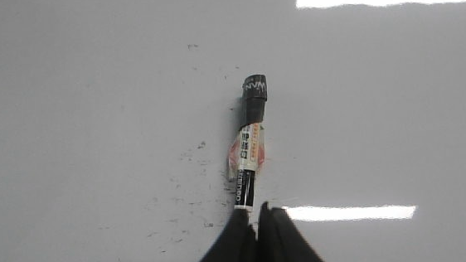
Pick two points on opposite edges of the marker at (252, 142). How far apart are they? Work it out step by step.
Physical size ≈ 2.2 cm
Edge pixels: (235, 142), (262, 143)
Size in pixels = sqrt((262 - 235)^2 + (143 - 142)^2) = 27 px
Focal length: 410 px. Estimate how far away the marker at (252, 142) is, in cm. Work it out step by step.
Depth = focal length * physical size / size in pixels = 410 * 2.2 / 27 = 33.4 cm
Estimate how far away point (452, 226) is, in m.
0.336
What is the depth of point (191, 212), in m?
0.333
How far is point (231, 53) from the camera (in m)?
0.366
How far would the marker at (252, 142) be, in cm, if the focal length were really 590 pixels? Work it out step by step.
Depth = focal length * physical size / size in pixels = 590 * 2.2 / 27 = 48.1 cm
